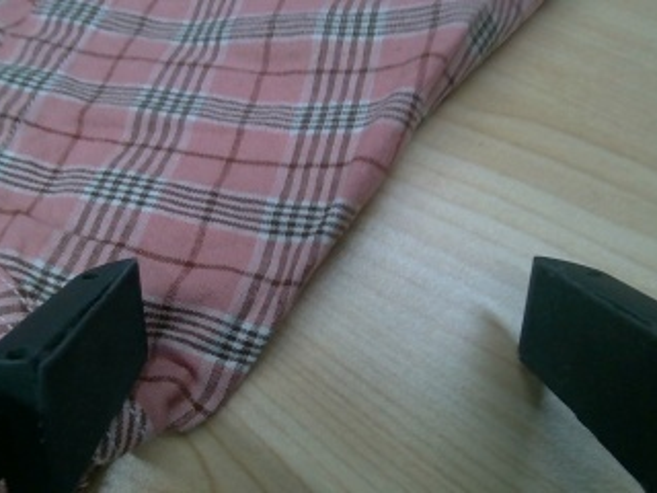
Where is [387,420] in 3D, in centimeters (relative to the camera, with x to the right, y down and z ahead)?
(1.2, 3.6, 9.5)

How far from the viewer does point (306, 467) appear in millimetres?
90

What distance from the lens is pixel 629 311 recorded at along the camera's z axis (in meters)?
0.07

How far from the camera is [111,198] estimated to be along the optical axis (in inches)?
4.38

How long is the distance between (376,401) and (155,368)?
0.156ft

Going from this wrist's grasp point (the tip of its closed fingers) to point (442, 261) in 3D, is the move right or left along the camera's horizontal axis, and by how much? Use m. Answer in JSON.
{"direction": "right", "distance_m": 0.029}

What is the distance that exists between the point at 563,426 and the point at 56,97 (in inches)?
6.13

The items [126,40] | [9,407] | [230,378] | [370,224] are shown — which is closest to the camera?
[9,407]

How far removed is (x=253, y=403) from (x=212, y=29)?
115 mm

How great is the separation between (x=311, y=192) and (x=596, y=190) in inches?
2.98

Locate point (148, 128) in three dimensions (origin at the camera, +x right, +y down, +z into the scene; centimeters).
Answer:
(-5.1, -3.3, 12.1)

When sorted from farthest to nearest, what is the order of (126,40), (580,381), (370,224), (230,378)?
(126,40) > (370,224) > (230,378) > (580,381)

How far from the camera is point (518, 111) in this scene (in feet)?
0.44

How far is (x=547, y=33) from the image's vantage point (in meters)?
0.15

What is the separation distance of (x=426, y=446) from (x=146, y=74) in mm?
125

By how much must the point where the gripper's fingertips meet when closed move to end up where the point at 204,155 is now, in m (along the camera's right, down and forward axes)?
(-0.032, -0.031, 0.004)

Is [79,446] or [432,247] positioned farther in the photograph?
[432,247]

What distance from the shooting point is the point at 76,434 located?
0.200 feet

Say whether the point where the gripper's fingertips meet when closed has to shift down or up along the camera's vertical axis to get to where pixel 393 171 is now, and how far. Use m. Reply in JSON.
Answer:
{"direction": "up", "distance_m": 0.027}

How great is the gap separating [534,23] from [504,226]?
0.08 m

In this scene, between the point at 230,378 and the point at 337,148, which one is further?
the point at 337,148

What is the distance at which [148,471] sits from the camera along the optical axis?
0.285ft

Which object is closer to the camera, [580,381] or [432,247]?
[580,381]

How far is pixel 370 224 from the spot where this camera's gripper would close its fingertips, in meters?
0.02

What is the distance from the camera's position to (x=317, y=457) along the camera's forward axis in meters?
0.09

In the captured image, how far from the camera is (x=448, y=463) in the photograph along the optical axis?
92 millimetres

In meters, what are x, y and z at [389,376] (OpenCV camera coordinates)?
(0.013, 0.028, 0.099)
